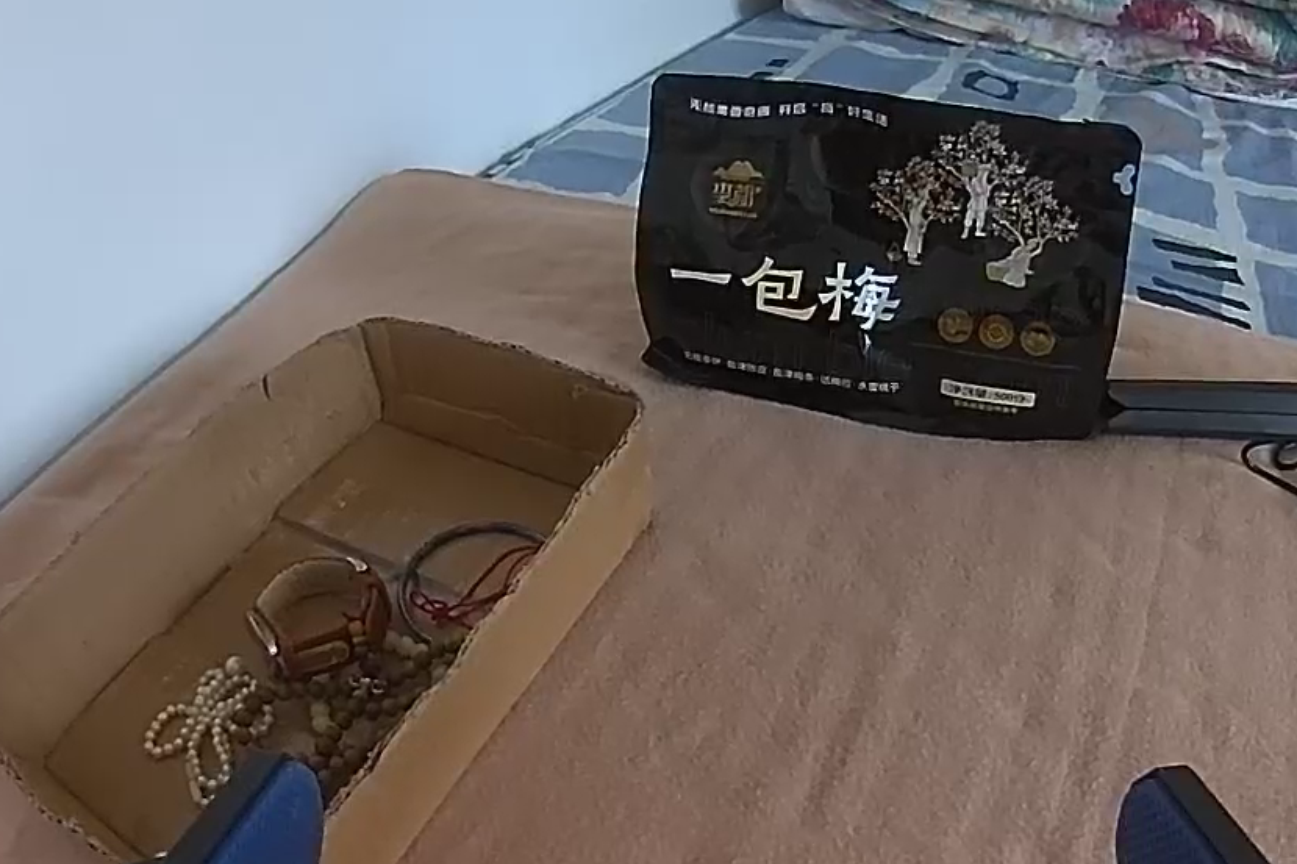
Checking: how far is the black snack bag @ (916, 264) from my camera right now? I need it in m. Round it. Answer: approximately 0.44 m
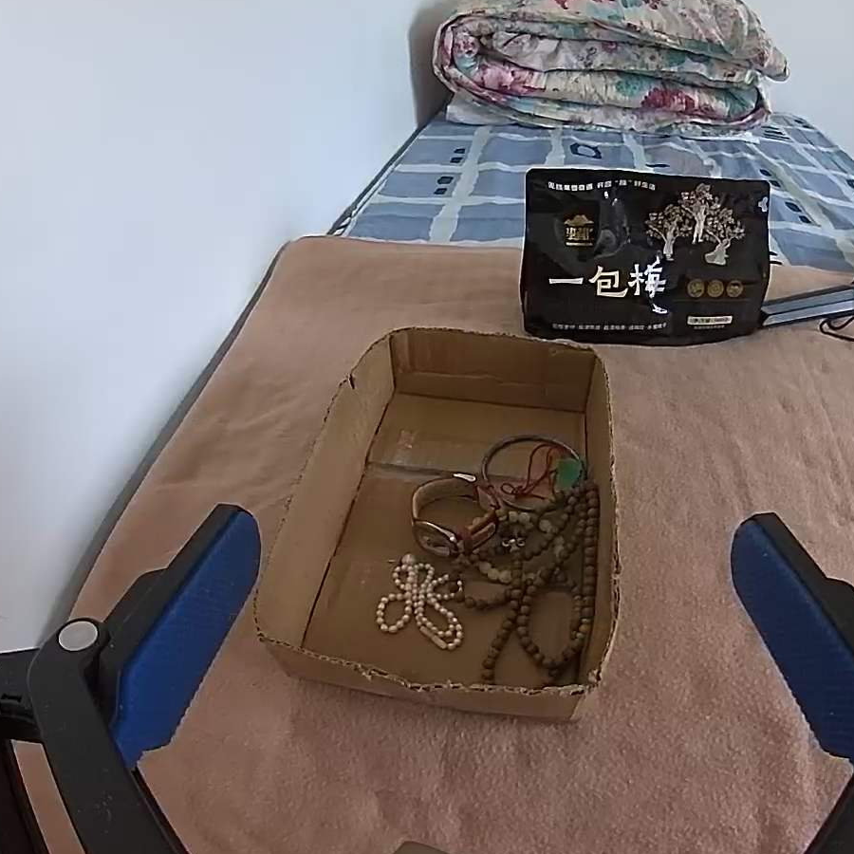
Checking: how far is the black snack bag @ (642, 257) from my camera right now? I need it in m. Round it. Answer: approximately 0.51 m
